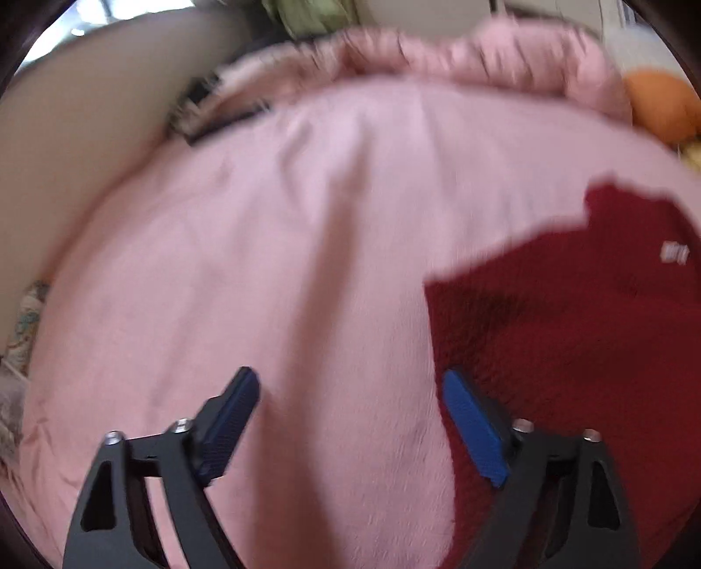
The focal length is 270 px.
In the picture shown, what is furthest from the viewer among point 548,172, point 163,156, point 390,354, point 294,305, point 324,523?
point 163,156

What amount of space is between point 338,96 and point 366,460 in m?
0.646

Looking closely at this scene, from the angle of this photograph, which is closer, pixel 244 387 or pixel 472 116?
pixel 244 387

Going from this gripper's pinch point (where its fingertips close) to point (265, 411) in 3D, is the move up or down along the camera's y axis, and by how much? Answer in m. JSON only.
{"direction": "down", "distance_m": 0.023}

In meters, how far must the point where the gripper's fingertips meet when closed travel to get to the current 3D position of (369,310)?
0.037

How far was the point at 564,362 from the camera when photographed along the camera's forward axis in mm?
100

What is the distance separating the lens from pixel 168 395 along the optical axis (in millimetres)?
141

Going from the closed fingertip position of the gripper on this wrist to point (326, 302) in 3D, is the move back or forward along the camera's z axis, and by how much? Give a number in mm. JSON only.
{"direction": "forward", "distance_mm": 27}

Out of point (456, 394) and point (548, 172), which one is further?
point (548, 172)

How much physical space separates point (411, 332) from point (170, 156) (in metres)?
0.708

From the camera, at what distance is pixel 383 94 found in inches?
17.00

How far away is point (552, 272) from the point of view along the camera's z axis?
132 mm

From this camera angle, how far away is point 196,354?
155mm

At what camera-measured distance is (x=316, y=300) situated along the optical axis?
0.517 ft

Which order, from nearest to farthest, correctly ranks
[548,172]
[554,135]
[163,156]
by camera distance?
[548,172] < [554,135] < [163,156]

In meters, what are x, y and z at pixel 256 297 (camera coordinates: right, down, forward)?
(-0.061, 0.000, 0.170)

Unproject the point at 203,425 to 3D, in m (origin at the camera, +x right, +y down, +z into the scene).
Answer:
(-0.047, 0.041, 0.071)

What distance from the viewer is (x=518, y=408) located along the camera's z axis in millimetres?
96

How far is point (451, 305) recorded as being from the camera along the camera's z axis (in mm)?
137

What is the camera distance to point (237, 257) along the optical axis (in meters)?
0.201

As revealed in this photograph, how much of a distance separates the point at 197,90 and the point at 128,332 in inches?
33.04

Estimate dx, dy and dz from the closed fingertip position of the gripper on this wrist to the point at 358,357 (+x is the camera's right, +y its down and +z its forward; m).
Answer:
(0.004, -0.004, 0.006)

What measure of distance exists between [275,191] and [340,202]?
0.084 m

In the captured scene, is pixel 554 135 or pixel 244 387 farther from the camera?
pixel 554 135

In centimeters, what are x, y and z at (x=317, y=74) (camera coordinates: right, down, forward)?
(-9.1, -63.5, 56.7)

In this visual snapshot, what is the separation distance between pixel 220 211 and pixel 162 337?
0.151 metres

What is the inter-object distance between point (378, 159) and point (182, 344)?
9.81 inches
